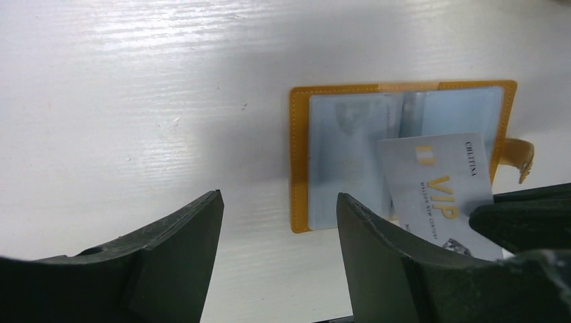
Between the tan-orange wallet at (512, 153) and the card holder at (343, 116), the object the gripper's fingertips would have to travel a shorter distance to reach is the card holder.
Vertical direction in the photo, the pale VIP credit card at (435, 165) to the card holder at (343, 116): up.
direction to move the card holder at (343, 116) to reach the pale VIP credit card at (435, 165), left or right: right
